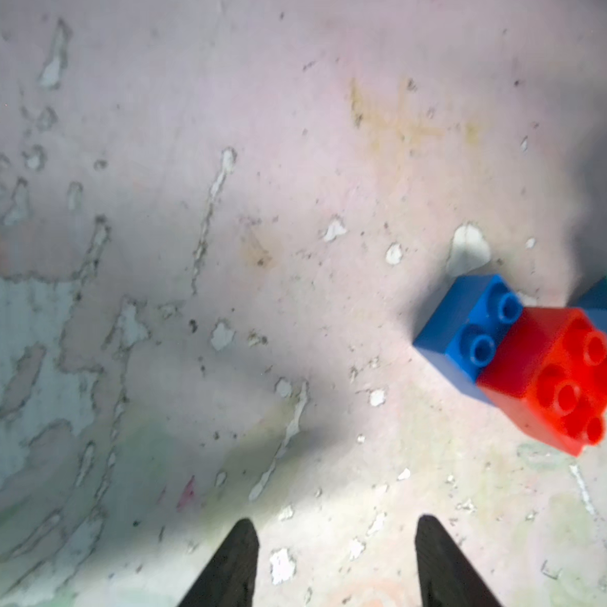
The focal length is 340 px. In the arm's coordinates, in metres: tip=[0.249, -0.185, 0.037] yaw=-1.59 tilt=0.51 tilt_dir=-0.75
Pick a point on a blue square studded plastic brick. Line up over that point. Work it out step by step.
Blue square studded plastic brick: pixel (467, 325)
Going straight down, the gripper lands at: (310, 477)
Offset right in the picture ≈ 0.046 m
Offset up in the picture ≈ 0.048 m
Picture right, in the arm's axes = (cos(yaw), sin(yaw)) = (cos(-1.59), sin(-1.59)) = (-0.019, -1.000)
Picture up, in the arm's axes = (-sin(yaw), cos(yaw)) = (1.000, -0.019)
Move = offset right × picture right + offset up × picture up = 0.046 × (-0.019, -1.000) + 0.048 × (1.000, -0.019) = (0.047, -0.047) m
Target = tip + move = (0.249, -0.185) + (0.047, -0.047) = (0.296, -0.232) m
Distance to move = √(0.047² + (-0.047)²) = 0.066 m
Lined up before moving (within 0.02 m)? 0.066 ≥ 0.02, so no
